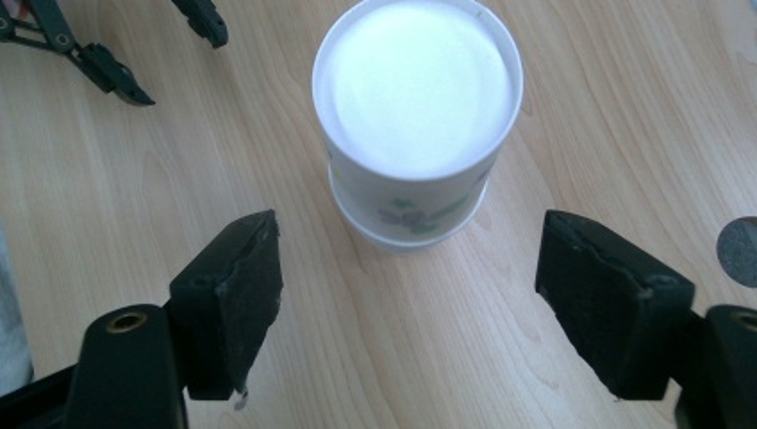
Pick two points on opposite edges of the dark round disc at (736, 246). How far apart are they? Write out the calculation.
Physical span ≈ 4.3 cm
Edges: (736, 218), (736, 281)
Apparent span = 281 - 218 = 63 px
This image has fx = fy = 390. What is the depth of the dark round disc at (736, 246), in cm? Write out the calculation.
Depth = focal length * physical span / apparent span = 390 * 4.3 / 63 = 26.6 cm
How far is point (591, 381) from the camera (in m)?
0.262
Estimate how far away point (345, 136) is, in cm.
11.2
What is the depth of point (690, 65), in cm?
28.6
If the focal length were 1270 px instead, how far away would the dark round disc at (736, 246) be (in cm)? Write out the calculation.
Depth = focal length * physical span / apparent span = 1270 * 4.3 / 63 = 86.7 cm
